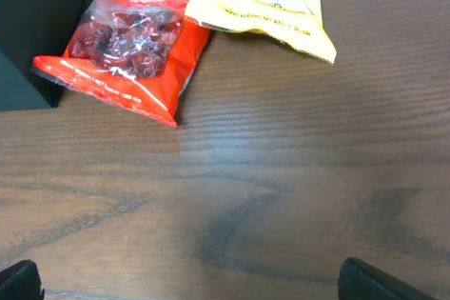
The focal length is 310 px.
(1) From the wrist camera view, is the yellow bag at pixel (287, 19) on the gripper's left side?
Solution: no
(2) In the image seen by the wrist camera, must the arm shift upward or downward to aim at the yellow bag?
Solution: up
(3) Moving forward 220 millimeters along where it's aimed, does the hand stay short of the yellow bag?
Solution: no
